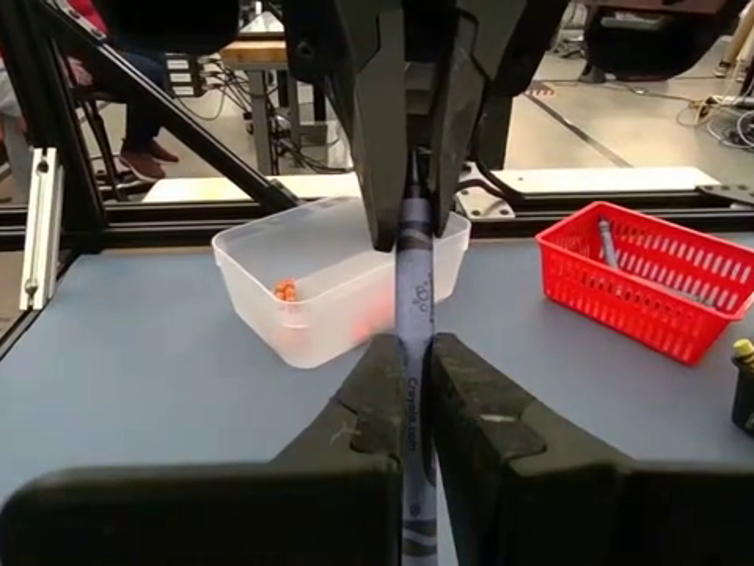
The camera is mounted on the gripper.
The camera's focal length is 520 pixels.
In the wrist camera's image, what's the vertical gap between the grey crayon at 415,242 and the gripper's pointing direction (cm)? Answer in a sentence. Jog 2.5 centimeters up.
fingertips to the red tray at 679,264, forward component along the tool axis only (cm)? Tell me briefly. Estimated 32.0 centimeters.
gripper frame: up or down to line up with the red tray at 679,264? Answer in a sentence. In gripper coordinates, pointing straight at the red tray at 679,264 requires the gripper to move down.
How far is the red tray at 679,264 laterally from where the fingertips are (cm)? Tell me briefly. 25.6 centimeters to the right or so.
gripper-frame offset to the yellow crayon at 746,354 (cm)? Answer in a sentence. It's 20.7 centimeters to the right, 8.7 centimeters down and 16.4 centimeters forward in the gripper's frame.
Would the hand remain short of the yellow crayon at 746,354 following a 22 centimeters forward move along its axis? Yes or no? no
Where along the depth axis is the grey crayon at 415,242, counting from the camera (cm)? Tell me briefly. Somewhere near 11.0 centimeters.
